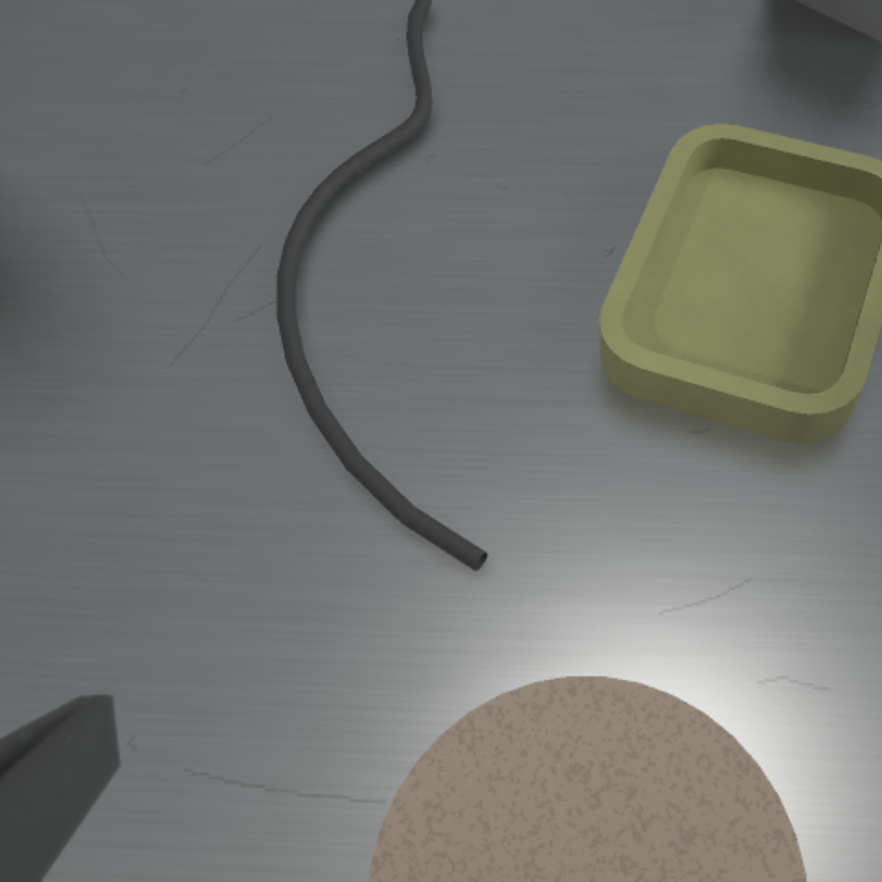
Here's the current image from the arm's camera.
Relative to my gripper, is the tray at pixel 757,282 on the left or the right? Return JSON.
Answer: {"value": "right"}
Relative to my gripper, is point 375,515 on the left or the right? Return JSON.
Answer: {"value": "left"}
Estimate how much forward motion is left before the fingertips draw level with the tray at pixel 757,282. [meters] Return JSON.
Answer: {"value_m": 0.226}
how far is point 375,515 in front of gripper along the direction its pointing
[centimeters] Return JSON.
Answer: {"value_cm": 17.4}
